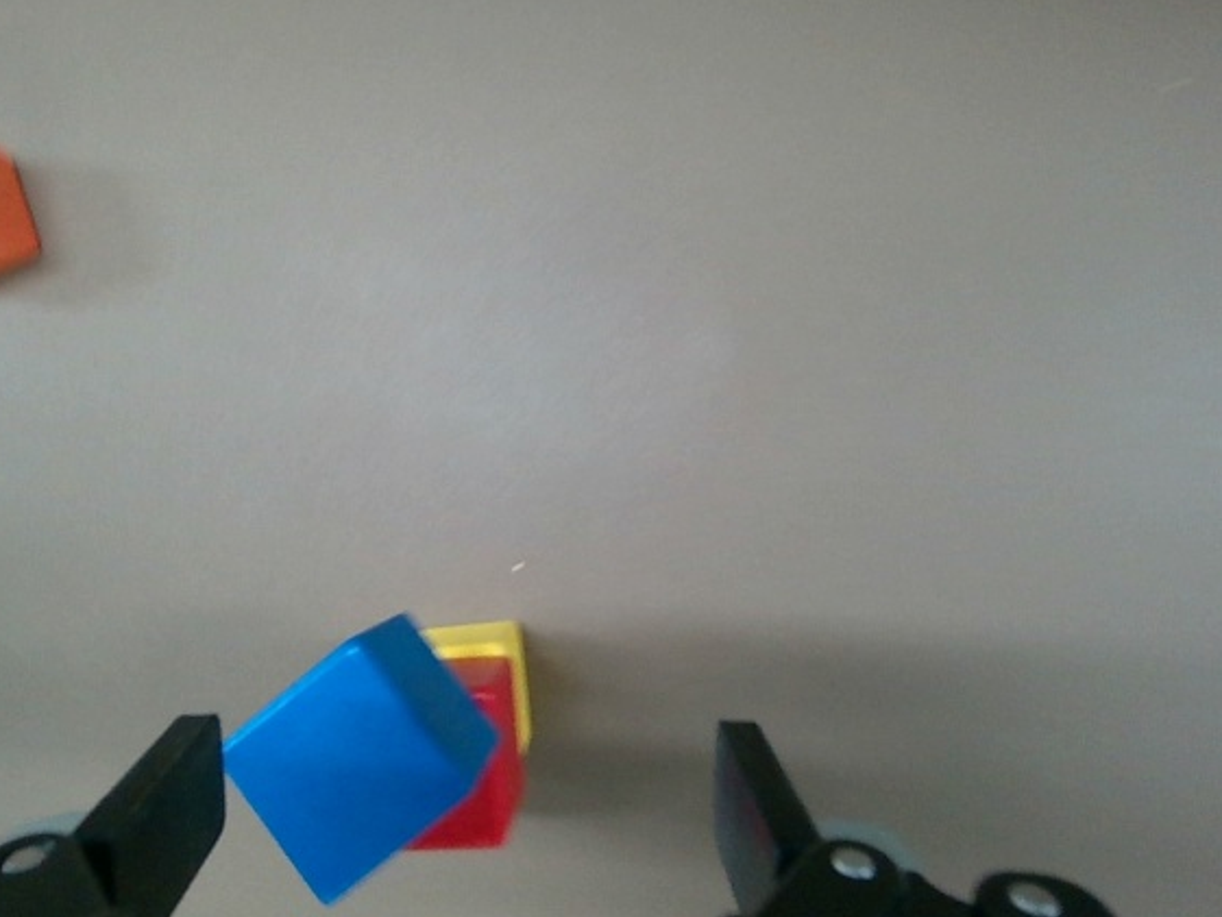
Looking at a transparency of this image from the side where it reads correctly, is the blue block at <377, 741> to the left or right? left
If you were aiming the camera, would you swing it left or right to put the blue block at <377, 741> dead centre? left
